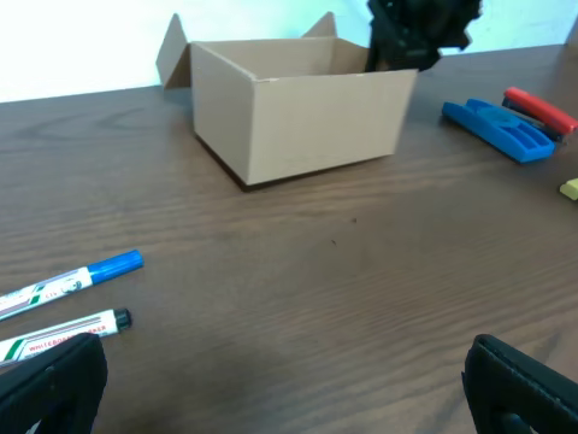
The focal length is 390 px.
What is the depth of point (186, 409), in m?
0.229
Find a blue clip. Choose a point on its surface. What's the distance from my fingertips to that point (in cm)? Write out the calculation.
Where the fingertips would meet: at (278, 356), depth: about 9.5 cm
Blue clip: at (511, 134), depth: about 48.3 cm
Ahead = object depth - fingertip depth = 48.3 - 9.5 = 38.8 cm
Right of the fingertips: about 28.6 cm
Down from the fingertips: about -13.8 cm
Straight-line distance = sqrt(ahead^2 + right^2 + down^2) = sqrt(38.8^2 + 28.6^2 + (-13.8)^2) = 50.1 cm
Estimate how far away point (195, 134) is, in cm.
47.3
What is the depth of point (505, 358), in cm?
8.1
